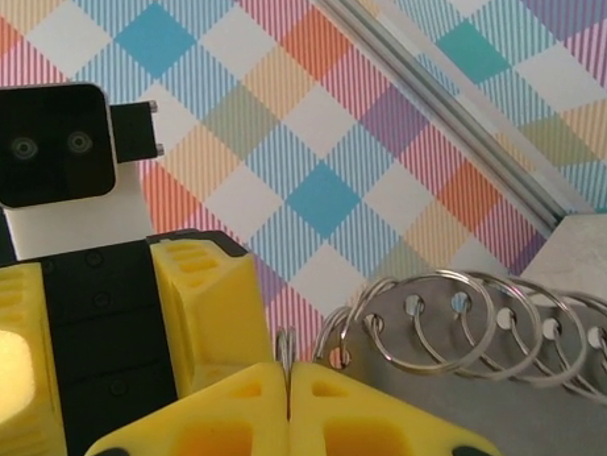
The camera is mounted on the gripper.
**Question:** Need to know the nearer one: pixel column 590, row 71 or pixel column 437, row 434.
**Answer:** pixel column 437, row 434

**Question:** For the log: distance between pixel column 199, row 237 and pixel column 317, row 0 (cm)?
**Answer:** 71.5

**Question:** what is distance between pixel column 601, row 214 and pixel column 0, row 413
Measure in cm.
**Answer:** 81.8

